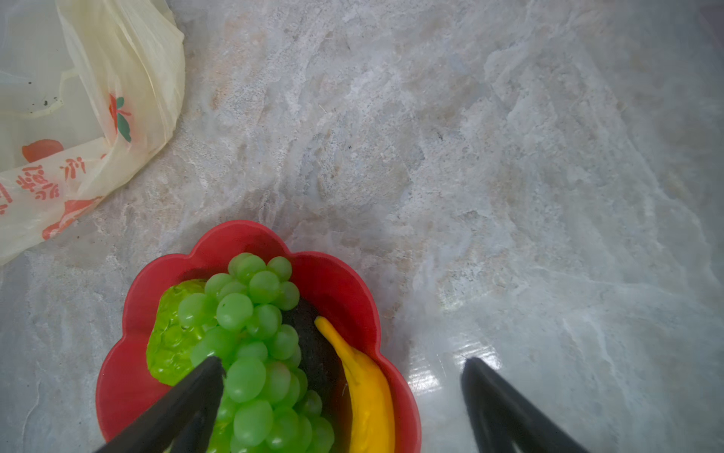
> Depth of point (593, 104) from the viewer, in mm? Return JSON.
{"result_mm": 198}
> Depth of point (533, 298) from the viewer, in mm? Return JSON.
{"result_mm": 197}
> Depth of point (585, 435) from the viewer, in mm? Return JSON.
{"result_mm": 184}
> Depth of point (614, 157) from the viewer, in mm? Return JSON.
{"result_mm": 193}
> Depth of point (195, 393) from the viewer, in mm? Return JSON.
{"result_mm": 82}
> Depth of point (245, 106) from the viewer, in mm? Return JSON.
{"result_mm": 260}
